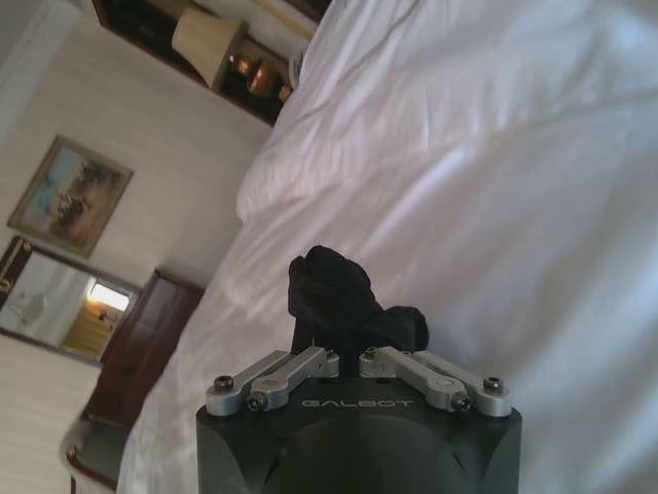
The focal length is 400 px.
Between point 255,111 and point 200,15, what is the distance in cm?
137.3

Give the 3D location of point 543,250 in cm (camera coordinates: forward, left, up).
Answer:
(22.5, -12.2, 0.0)

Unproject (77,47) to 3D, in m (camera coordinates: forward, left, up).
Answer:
(3.212, 1.990, 1.627)

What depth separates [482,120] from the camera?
0.309m

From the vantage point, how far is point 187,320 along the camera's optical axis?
304.1 cm

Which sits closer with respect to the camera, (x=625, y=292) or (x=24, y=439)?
(x=625, y=292)

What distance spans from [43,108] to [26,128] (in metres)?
0.202

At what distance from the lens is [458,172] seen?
0.329 m

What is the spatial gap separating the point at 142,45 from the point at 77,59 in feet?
1.695

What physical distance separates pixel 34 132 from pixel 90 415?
7.208 ft

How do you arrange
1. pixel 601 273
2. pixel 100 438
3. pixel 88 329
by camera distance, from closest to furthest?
pixel 601 273 → pixel 100 438 → pixel 88 329

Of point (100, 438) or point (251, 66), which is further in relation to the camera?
point (100, 438)

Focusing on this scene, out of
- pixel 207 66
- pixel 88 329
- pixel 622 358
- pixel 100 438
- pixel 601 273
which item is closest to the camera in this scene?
pixel 622 358

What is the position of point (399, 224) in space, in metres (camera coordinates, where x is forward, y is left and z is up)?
(0.374, -0.069, 0.023)

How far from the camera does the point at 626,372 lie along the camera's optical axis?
0.167 metres

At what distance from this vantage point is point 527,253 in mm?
233

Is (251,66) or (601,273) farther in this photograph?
(251,66)

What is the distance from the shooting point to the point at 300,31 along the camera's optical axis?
2.206m

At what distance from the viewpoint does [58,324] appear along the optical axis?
3142 millimetres

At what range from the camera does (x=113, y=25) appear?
3177mm

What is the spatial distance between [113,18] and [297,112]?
3110 millimetres

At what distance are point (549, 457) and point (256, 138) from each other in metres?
3.755

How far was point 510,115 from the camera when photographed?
0.937 ft
